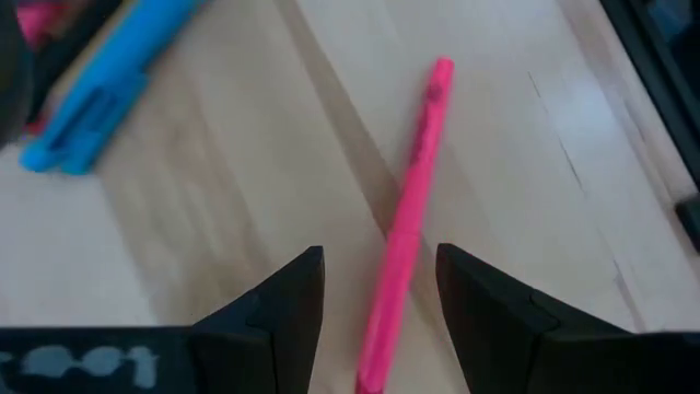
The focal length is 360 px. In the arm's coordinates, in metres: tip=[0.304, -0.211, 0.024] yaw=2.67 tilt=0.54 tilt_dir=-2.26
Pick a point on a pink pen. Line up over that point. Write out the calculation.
Pink pen: pixel (412, 207)
Going straight down, the gripper lands at: (368, 263)
Error right in the picture ≈ 0.015 m
Error up in the picture ≈ 0.020 m
Picture right, in the arm's axes = (cos(yaw), sin(yaw)) = (cos(2.67), sin(2.67)) = (-0.891, 0.454)
Picture up, in the arm's axes = (-sin(yaw), cos(yaw)) = (-0.454, -0.891)
Move = error right × picture right + error up × picture up = 0.015 × (-0.891, 0.454) + 0.020 × (-0.454, -0.891) = (-0.022, -0.011) m
Target = tip + move = (0.304, -0.211) + (-0.022, -0.011) = (0.282, -0.222) m
Length of the move = √((-0.022)² + (-0.011)²) = 0.025 m
Lined up already (within 0.02 m)? 0.025 ≥ 0.02, so no
